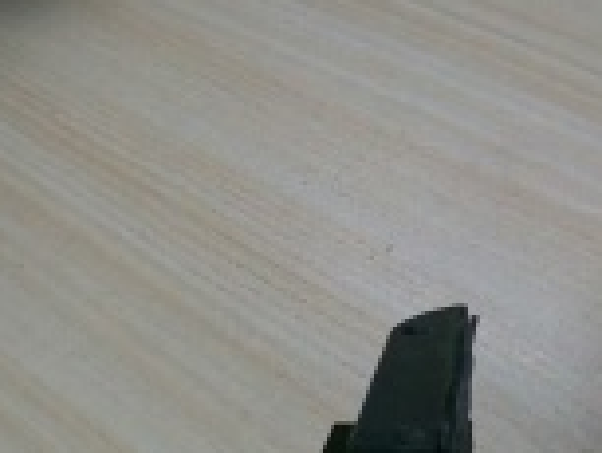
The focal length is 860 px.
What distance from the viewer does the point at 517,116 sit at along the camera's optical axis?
0.575 ft

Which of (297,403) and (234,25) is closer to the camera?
(297,403)

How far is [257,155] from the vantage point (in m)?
0.188

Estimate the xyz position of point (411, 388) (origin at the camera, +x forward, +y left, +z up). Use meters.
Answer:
(0.080, -0.010, -0.015)

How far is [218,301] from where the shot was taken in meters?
0.167

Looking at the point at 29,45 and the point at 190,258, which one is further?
the point at 29,45

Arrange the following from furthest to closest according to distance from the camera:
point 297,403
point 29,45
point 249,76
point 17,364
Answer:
point 29,45 → point 249,76 → point 17,364 → point 297,403

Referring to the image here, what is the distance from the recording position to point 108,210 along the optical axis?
189mm

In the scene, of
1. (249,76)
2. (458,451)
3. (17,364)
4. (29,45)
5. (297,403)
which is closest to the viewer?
(458,451)

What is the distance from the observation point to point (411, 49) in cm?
19.6

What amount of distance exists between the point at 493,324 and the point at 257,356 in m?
0.042

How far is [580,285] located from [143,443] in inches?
3.15

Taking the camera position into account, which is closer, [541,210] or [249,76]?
[541,210]

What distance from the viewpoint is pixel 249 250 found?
17.2cm

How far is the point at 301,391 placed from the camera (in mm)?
149

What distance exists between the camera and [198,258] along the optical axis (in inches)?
6.86

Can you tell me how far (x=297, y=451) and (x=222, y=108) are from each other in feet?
0.281

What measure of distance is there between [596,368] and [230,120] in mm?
99

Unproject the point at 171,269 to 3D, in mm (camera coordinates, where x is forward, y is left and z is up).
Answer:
(174, 24, -9)

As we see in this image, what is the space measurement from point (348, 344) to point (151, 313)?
3.9cm

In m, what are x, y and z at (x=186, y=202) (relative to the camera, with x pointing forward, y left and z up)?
(0.184, 0.022, 0.004)

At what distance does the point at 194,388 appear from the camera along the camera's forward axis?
156 millimetres

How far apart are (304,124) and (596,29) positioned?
67 millimetres
